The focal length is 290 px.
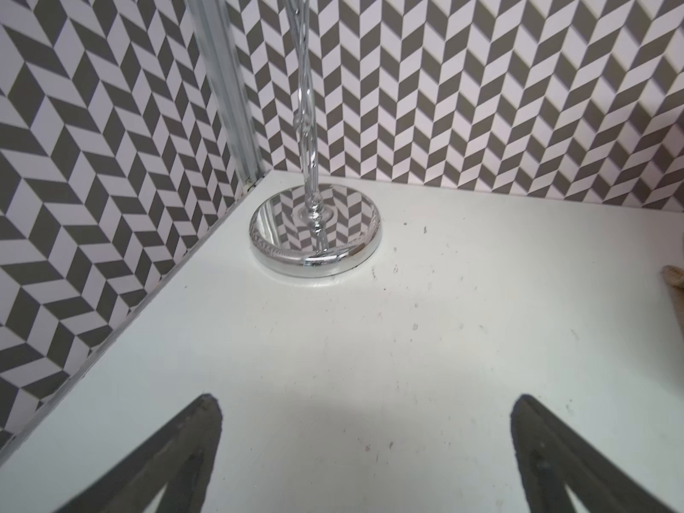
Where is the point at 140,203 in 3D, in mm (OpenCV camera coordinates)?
(-243, -59, 344)

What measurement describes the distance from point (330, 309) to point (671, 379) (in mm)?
276

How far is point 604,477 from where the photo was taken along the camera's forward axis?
6.0 cm

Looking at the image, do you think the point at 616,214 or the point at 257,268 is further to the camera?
the point at 616,214

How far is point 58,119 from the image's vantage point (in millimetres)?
259

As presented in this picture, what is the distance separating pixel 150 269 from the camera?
0.371 metres

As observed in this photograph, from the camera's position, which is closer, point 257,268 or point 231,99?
point 257,268

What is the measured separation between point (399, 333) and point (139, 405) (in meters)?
0.215

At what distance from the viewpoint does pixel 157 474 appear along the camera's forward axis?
0.215 feet

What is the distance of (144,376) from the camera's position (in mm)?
230

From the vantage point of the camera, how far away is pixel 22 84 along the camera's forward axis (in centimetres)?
23.3

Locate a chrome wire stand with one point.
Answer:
[316, 240]

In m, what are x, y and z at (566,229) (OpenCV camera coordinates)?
(0.296, -0.033, 0.383)

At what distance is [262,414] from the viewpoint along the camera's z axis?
0.206 metres

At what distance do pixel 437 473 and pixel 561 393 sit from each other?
11.5 centimetres

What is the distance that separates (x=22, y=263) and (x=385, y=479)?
33.5 centimetres

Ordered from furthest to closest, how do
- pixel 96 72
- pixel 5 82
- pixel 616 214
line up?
pixel 616 214
pixel 96 72
pixel 5 82

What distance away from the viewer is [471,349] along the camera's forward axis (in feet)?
0.803
